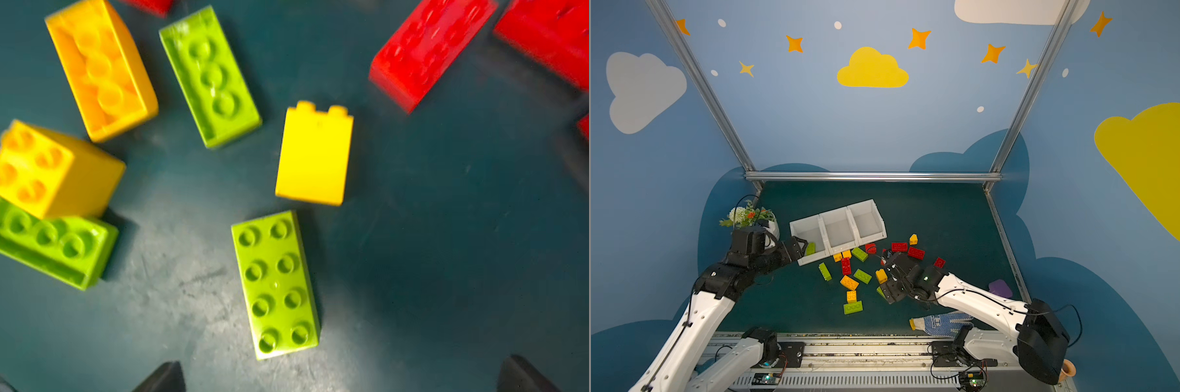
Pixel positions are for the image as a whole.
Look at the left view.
To line up with the eight-stud green brick at (274, 283), the gripper must shift left.
The yellow brick at (314, 154) sits 9 centimetres from the gripper's fingertips.
Along the tool axis, the eight-stud green brick at (274, 283) sits beyond the tool tip by 7 centimetres.
